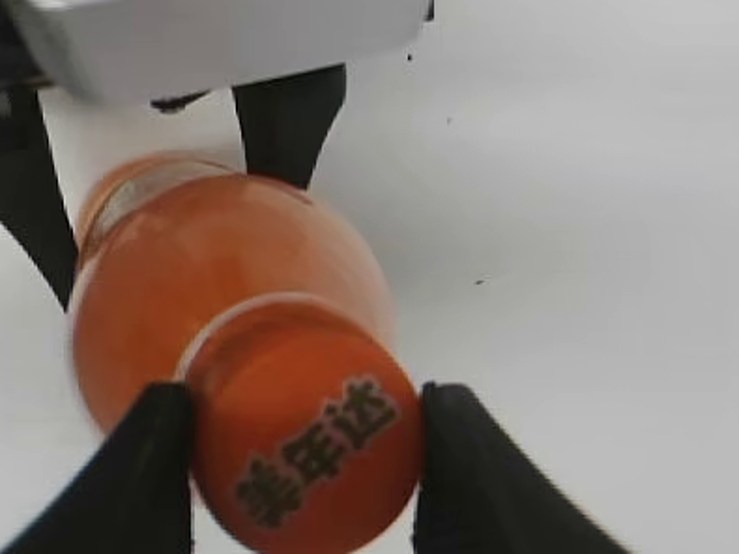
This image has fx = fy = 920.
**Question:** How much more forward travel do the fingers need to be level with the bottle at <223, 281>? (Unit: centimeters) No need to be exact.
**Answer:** 3 cm

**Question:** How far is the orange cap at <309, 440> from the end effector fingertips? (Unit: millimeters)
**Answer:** 10 mm

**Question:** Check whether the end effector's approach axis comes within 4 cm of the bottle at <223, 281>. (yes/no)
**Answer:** yes

